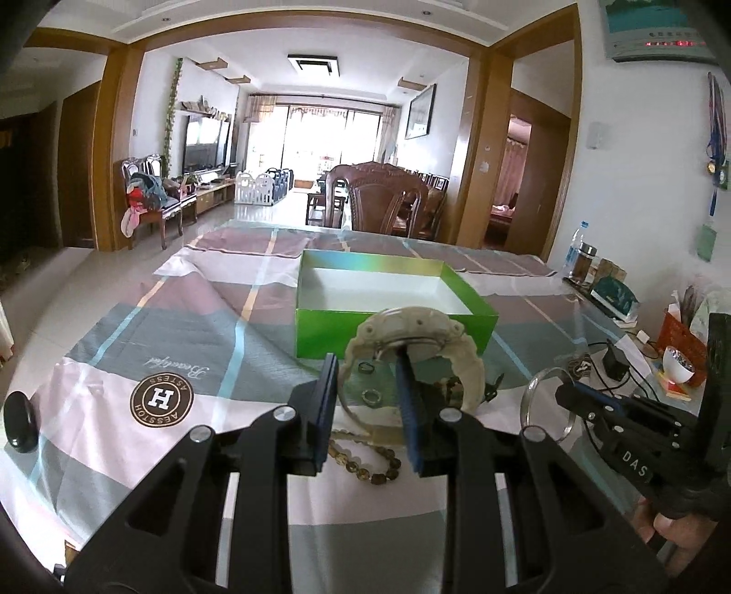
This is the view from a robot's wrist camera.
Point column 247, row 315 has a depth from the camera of 0.40 meters.
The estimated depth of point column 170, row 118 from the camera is 2.54 meters.
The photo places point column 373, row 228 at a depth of 1.20 meters.
